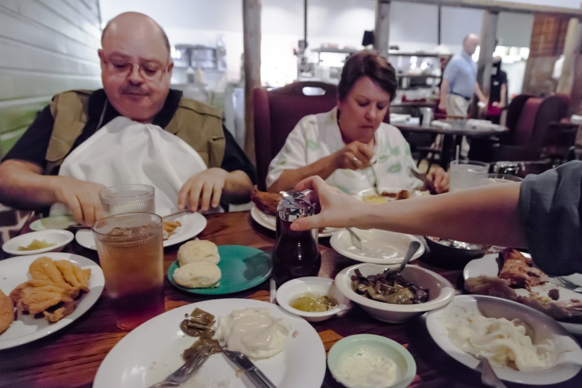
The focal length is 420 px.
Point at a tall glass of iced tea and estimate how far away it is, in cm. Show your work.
Position in the image: (132, 266)
Endpoints: (127, 214), (138, 324)
Span in pixels = √((138 - 127)² + (324 - 214)²) = 111 px
Physical span ≈ 15.2 cm
Distance = focal length · physical span / span in pixels = 420 · 15.2 / 111 = 57.5 cm
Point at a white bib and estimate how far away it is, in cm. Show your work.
Position in the image: (134, 160)
Endpoints: (66, 158), (205, 165)
Span in pixels = √((205 - 66)² + (165 - 158)²) = 139 px
Physical span ≈ 38.1 cm
Distance = focal length · physical span / span in pixels = 420 · 38.1 / 139 = 115.1 cm
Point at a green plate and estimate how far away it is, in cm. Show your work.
Position in the image: (233, 269)
Endpoints: (172, 284), (271, 262)
Span in pixels = √((271 - 172)² + (284 - 262)²) = 101 px
Physical span ≈ 17.3 cm
Distance = focal length · physical span / span in pixels = 420 · 17.3 / 101 = 71.9 cm
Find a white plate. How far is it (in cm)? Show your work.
Position in the image: (176, 237)
Endpoints: (76, 240), (205, 226)
Span in pixels = √((205 - 76)² + (240 - 226)²) = 130 px
Physical span ≈ 26.4 cm
Distance = focal length · physical span / span in pixels = 420 · 26.4 / 130 = 85.3 cm
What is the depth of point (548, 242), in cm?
50.1
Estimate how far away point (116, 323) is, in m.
0.576
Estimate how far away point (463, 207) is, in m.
0.561
